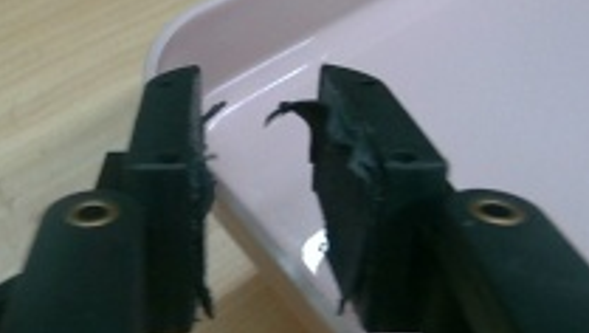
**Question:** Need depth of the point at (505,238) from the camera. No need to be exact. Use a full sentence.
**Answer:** The image puts the point at (505,238) at a depth of 3 in.

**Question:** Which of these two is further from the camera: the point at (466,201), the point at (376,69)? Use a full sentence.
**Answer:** Of the point at (466,201) and the point at (376,69), the one farther from the camera is the point at (376,69).

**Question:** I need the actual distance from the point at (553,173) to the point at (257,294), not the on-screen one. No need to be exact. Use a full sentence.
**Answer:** The point at (553,173) and the point at (257,294) sit about 4 in from each other.

